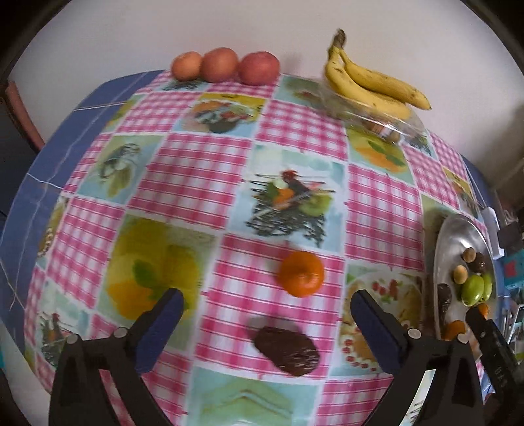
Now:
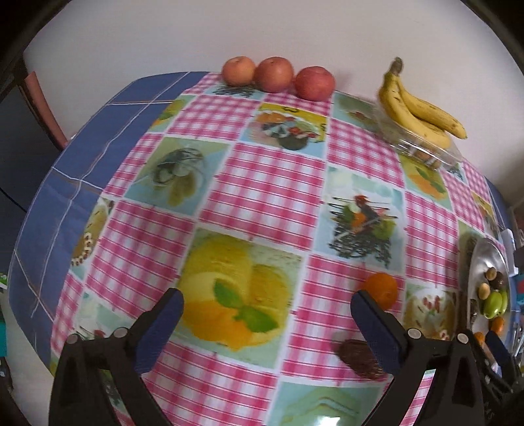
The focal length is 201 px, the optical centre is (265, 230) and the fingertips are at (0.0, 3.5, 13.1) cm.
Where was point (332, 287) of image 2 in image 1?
[247, 268]
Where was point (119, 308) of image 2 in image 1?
[68, 291]
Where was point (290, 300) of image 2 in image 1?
[200, 281]
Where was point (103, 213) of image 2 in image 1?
[61, 209]
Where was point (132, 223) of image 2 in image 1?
[80, 215]
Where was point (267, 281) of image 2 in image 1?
[178, 262]
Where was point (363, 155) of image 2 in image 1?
[299, 131]
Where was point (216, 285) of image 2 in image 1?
[136, 266]
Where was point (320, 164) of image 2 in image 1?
[246, 143]
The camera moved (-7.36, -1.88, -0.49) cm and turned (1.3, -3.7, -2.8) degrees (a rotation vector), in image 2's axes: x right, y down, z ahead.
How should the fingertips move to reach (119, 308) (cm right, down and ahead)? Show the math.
Match in image 1: (68, 291)
Lens distortion: too large to triangulate
Depth by eye ≈ 16.4 cm
Right of the camera ≈ -15.8 cm
Down from the camera ≈ 8.4 cm
From the fingertips = (right, down, depth) - fingertips = (-15.8, 8.4, 16.4) - (0.0, 3.5, 13.1) = (-15.8, 4.9, 3.3) cm
Between the fingers? no
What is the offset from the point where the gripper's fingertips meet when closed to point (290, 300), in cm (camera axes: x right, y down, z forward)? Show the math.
Match in image 1: (200, 281)
Lens distortion: small
Corrected for the turn = (200, 281) rotated by (-1.3, 3.7, 2.8) degrees = (211, 282)
Parallax in x = 211 - 290 = -79 px
Pixels from centre = 211 - 265 = -54 px
Depth = (focal length × move right - pixels from centre × move ahead) / parallax = (201 × (-7.36) - (-54) × (-0.49)) / (-79) = (-1479.36 - 26.46) / (-79) = -1505.82 / (-79) = 19.1 cm
Right of the camera ≈ 2.5 cm
Down from the camera ≈ 7.0 cm
From the fingertips = (right, down, depth) - fingertips = (2.5, 7.0, 19.1) - (0.0, 3.5, 13.1) = (2.5, 3.5, 6.0) cm
Between the fingers? no
